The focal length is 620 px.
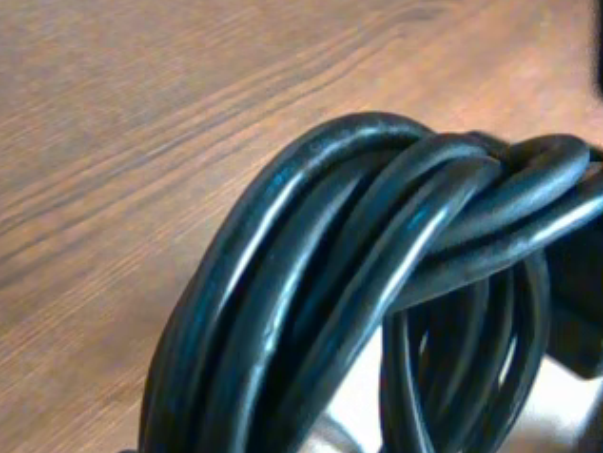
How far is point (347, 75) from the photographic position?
45.3cm

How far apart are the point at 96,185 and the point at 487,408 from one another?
0.238 m

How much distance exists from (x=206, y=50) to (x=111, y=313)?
7.11 inches

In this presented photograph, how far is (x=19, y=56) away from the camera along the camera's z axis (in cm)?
31.1

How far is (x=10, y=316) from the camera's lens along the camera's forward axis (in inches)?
10.38

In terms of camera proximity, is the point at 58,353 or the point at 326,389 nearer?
the point at 326,389

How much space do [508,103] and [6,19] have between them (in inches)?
16.01

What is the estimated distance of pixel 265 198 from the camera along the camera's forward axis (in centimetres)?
8.5

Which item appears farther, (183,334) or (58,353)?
(58,353)

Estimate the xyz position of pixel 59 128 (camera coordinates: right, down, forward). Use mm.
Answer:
(-126, -51, 311)

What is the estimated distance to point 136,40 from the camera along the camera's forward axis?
358mm

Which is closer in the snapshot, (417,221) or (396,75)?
(417,221)

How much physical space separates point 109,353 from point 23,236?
0.069 meters

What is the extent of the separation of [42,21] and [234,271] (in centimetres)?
30.4

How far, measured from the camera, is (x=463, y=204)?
0.095 m

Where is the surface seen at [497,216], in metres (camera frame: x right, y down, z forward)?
(0.029, -0.001, 0.099)

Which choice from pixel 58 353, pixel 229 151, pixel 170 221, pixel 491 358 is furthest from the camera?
pixel 229 151

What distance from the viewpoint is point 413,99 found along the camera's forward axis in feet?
1.593

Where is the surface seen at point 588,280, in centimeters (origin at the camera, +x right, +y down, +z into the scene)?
(9.1, 1.8, 21.3)

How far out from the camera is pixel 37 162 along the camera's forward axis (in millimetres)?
297

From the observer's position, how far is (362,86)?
1.503ft

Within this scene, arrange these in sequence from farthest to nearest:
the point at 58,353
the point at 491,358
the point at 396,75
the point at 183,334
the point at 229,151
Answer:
the point at 396,75
the point at 229,151
the point at 58,353
the point at 491,358
the point at 183,334
